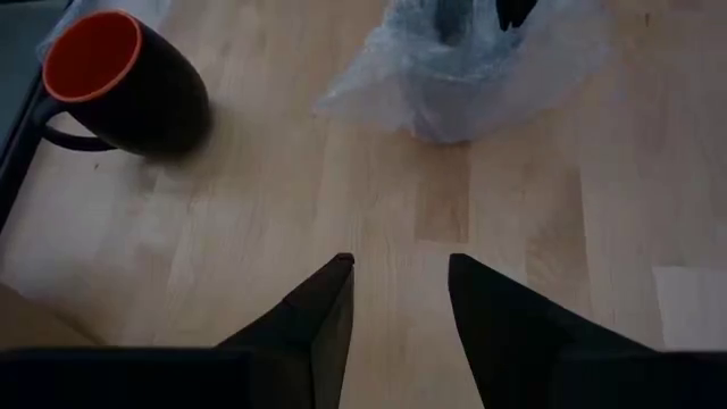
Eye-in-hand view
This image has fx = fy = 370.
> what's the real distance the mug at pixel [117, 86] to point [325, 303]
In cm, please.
29.0 cm or so.
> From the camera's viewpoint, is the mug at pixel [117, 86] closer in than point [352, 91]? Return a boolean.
True
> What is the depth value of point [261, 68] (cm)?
38.8 cm.
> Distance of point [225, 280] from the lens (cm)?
It's about 31.5 cm away.
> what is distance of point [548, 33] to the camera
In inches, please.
Somewhere near 13.4 in.
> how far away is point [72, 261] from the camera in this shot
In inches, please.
Depth: 13.7 in.
